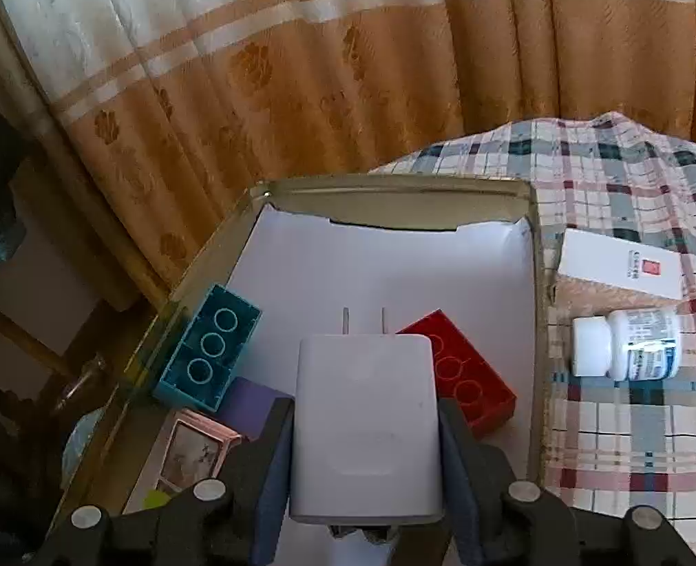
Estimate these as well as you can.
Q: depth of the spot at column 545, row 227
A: The spot at column 545, row 227 sits about 267 millimetres away.
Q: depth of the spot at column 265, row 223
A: The spot at column 265, row 223 sits about 307 millimetres away.
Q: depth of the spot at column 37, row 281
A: The spot at column 37, row 281 sits about 1073 millimetres away.
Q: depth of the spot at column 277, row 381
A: The spot at column 277, row 381 sits about 227 millimetres away.
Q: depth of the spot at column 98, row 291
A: The spot at column 98, row 291 sits about 1233 millimetres away.
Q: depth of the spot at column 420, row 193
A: The spot at column 420, row 193 sits about 271 millimetres away.
